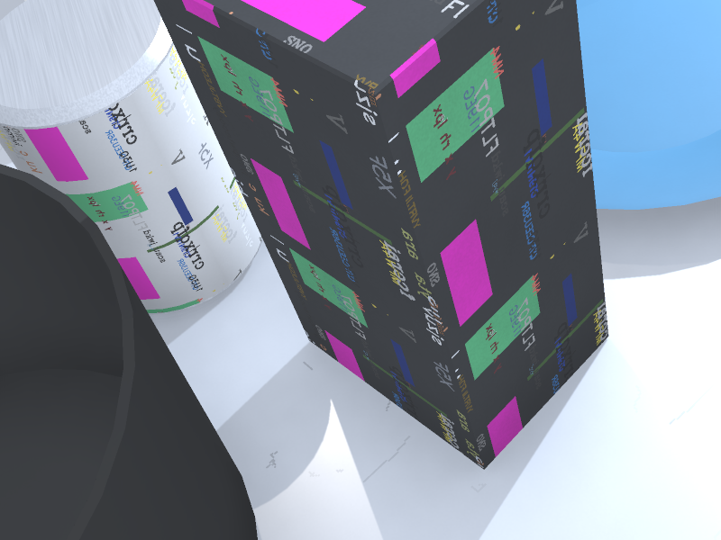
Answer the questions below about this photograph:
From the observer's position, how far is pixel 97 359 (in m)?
0.411

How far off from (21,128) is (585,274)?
184 millimetres

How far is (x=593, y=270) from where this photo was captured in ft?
1.150

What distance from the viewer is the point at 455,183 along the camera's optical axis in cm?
27.4

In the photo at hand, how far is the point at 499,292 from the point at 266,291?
0.456 ft

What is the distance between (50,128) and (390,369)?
0.133m

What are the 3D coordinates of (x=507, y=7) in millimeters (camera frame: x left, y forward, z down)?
(-34, 255, -60)

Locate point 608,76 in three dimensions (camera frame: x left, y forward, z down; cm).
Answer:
(-10.1, 45.6, -7.9)

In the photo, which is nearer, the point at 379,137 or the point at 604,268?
the point at 379,137

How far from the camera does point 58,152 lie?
0.363 metres

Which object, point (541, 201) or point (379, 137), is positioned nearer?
point (379, 137)

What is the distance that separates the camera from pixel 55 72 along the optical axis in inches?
14.29

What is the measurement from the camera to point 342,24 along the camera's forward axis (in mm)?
252

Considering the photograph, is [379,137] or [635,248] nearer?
[379,137]

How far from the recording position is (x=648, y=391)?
14.47 inches

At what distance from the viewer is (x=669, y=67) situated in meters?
0.452

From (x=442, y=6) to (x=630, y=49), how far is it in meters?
0.236

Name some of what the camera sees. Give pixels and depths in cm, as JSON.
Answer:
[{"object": "can", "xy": [125, 143], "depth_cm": 36.5}]
